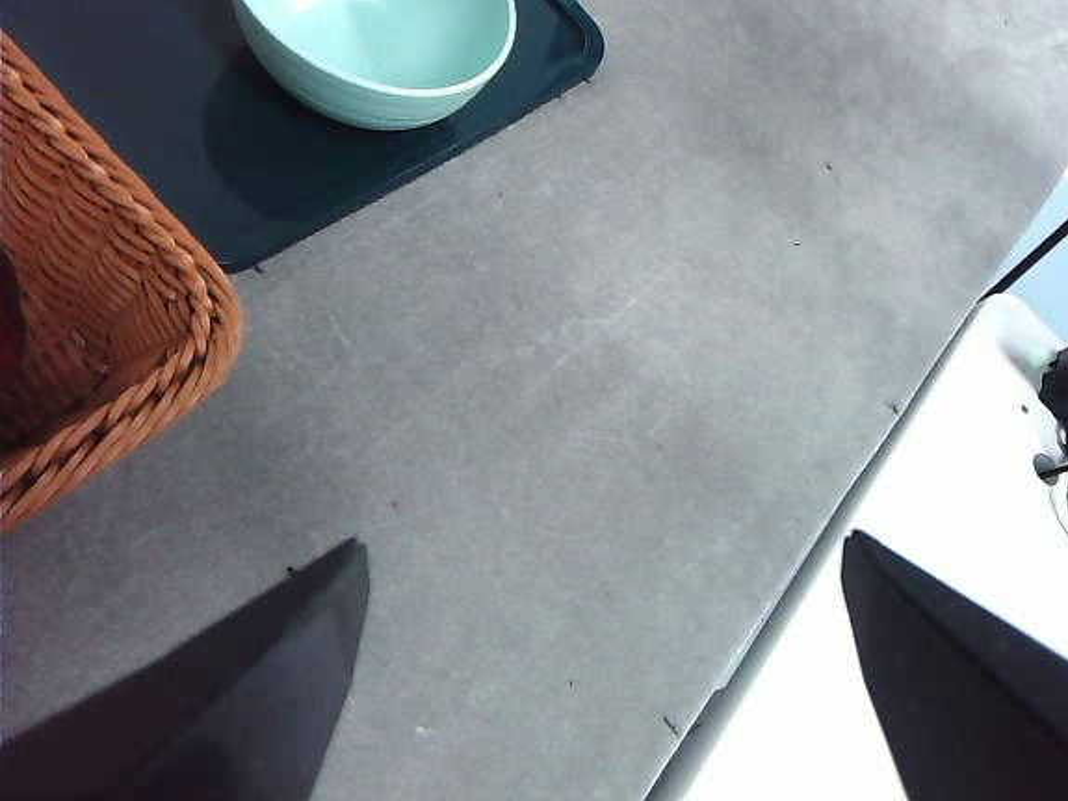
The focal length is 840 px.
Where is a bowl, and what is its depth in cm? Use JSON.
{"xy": [368, 12], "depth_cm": 41.3}
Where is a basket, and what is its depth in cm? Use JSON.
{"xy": [93, 328], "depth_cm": 28.9}
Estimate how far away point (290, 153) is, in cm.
36.8
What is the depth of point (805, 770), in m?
0.36
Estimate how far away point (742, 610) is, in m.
0.38
